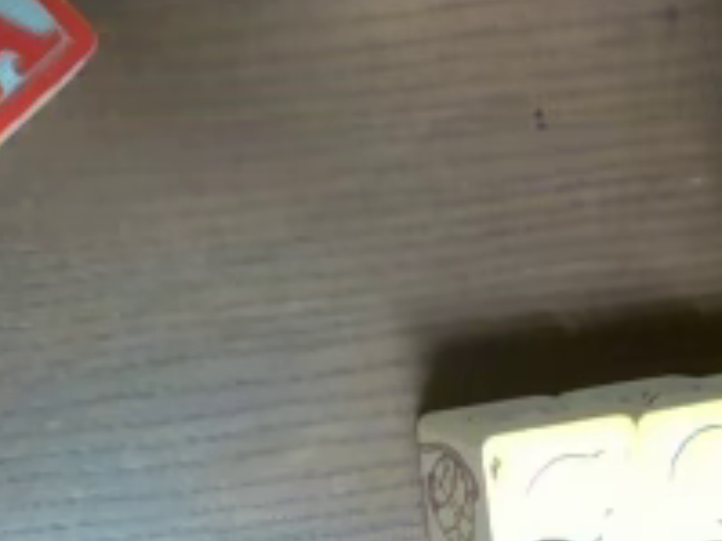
**Could you tell me how far apart the surface at <513, 201> and the surface at <669, 274> really are? Report lengths in metres.**
Roughly 0.038 m

**Camera-to-surface at <440, 125> range? Report lengths in metres.**
Roughly 0.247 m

**Please report the distance between the lens and the surface at <513, 201>. Report lengths in metres.**
Roughly 0.253 m

**How far apart are the surface at <27, 448> and the surface at <168, 230> in real space, point to point? Report lengths in metres.**
Roughly 0.050 m

**How far does the camera sit from the surface at <263, 484>? Report lengths in metres.**
Roughly 0.235 m

**For this image, determine the depth of the surface at <168, 230>. Report lengths in metres.**
Roughly 0.227 m

**Can you see whether the surface at <669, 274> or the surface at <27, 448> is farther from the camera?**
The surface at <669, 274>

**Can you tell how far the surface at <390, 172> is from the camera? Report lengths in metres.**
Roughly 0.243 m

